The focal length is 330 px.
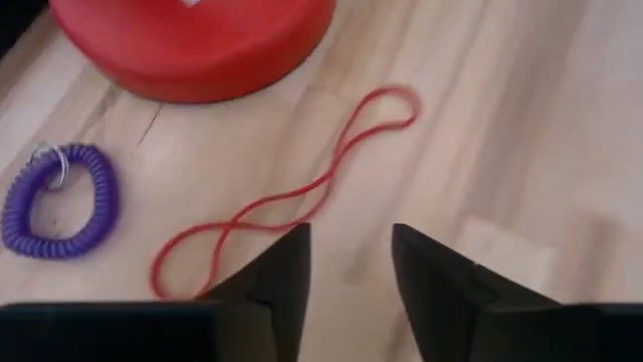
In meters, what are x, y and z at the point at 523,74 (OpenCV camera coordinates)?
(0.105, -0.057, 0.170)

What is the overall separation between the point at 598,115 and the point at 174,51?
0.683ft

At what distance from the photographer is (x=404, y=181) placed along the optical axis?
0.506 ft

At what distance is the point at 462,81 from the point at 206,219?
0.146 m

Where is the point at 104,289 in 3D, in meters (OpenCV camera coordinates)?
(-0.096, 0.046, 0.141)

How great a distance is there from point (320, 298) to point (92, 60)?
15.2 cm

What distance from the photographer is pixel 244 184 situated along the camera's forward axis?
0.506ft

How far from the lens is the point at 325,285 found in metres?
0.142

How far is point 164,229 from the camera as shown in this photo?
14.9cm

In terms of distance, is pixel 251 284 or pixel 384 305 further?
pixel 384 305

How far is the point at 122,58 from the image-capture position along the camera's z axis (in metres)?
0.145

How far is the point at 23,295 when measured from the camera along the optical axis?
0.462ft

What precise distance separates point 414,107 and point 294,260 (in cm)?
11.7

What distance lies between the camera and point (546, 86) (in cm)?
16.8

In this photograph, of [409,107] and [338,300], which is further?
[409,107]

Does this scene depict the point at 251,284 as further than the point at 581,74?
No

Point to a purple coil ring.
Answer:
(60,201)

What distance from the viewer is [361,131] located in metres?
0.161
